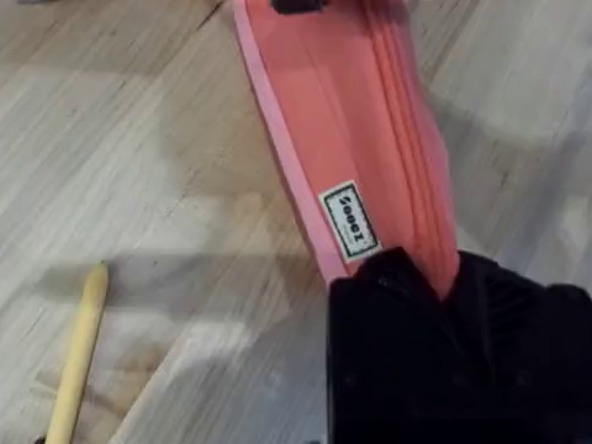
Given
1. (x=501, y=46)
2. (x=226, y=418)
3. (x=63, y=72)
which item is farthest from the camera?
(x=501, y=46)

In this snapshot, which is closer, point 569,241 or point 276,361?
point 276,361

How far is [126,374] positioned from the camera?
225mm

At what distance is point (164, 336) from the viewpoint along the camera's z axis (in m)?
0.232

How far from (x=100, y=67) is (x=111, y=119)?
0.031 meters

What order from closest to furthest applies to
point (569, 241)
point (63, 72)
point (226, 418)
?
point (226, 418) < point (63, 72) < point (569, 241)

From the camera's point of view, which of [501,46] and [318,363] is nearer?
[318,363]

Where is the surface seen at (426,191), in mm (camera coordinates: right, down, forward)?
(52, -12, 176)

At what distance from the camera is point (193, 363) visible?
0.232m

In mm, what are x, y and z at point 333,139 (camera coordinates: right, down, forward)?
(17, -36, 196)

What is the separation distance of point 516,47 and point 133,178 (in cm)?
27.1

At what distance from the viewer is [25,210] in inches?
9.17

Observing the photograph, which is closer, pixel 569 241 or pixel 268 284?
pixel 268 284

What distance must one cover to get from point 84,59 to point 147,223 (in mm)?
98

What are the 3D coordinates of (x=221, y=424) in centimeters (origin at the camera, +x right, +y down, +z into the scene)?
(-3.7, 10.2, 22.8)

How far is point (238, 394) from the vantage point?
232 millimetres

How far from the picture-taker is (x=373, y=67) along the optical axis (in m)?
0.186

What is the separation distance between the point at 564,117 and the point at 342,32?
0.673 feet

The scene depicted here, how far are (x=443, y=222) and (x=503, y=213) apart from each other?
13.2cm

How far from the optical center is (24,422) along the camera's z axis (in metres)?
0.214

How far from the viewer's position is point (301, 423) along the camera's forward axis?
9.24 inches

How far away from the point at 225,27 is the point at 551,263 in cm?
25.3

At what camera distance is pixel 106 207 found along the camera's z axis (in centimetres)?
24.0
